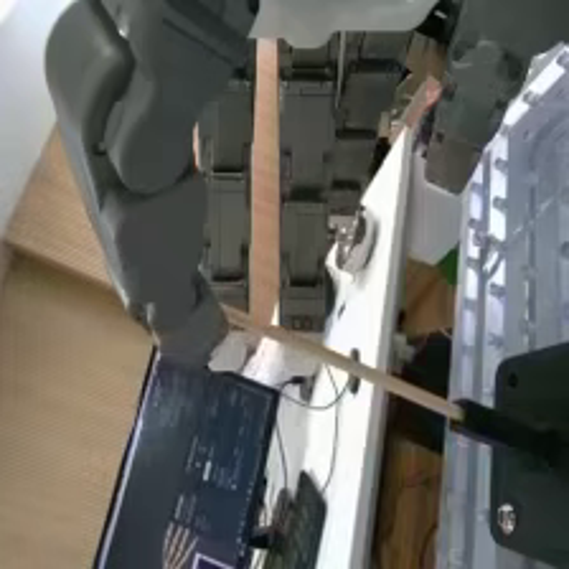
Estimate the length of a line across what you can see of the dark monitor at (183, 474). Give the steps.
Actual size ≈ 31.8 cm
Endpoints: (125, 462), (261, 492)
Apparent size = √((261 - 125)² + (492 - 462)²) = 139 px
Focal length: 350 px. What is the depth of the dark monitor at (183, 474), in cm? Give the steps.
Distance = focal length · actual size / apparent size = 350 · 31.8 / 139 = 80.1 cm
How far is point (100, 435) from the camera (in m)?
2.294
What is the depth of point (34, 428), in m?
2.241
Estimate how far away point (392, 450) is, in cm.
163.8
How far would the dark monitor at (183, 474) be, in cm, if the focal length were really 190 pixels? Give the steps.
Distance = focal length · actual size / apparent size = 190 · 31.8 / 139 = 43.5 cm
